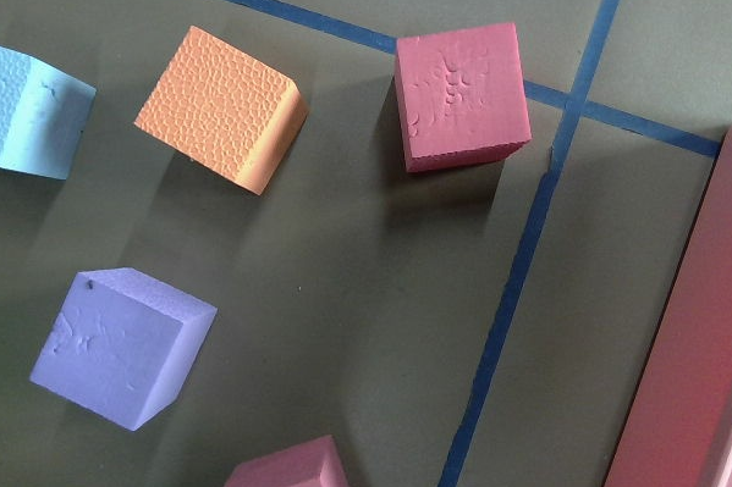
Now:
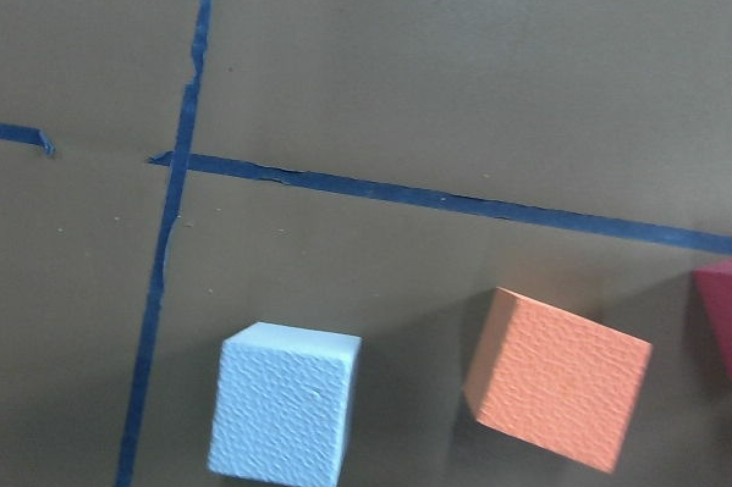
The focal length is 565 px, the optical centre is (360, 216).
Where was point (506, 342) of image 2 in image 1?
[173, 61]
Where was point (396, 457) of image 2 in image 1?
[107, 197]
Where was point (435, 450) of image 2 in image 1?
[142, 197]
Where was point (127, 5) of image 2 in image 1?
out of view
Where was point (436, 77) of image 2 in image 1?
out of view
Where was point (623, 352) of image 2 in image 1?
[268, 83]
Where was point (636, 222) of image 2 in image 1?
[355, 25]
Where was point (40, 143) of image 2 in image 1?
out of view
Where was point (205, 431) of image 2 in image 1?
out of view
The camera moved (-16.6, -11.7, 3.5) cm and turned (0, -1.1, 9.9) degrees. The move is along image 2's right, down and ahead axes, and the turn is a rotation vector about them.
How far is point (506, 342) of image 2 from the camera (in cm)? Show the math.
In image 1: (173, 61)
Lens distortion: small
With the camera's turn undone = (173, 61) rotated by (0, 1.1, -9.9) degrees = (161, 95)
Disparity in x = 161 − 506 = -345 px
Pixels from centre = 161 − 360 = -199 px
Depth = (focal length × move right − pixels from centre × move ahead) ÷ disparity = (565 × (-16.6) − (-199) × 3.5) ÷ (-345) = (-9379 − (-696.5)) ÷ (-345) = -8682.5 ÷ (-345) = 25.2 cm
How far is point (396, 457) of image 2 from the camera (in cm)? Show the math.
In image 1: (107, 197)
Lens distortion: small
With the camera's turn undone = (107, 197) rotated by (0, 1.1, -9.9) degrees = (120, 240)
Disparity in x = 120 − 396 = -276 px
Pixels from centre = 120 − 360 = -240 px
Depth = (focal length × move right − pixels from centre × move ahead) ÷ disparity = (565 × (-16.6) − (-240) × 3.5) ÷ (-276) = (-9379 − (-840)) ÷ (-276) = -8539 ÷ (-276) = 30.9 cm
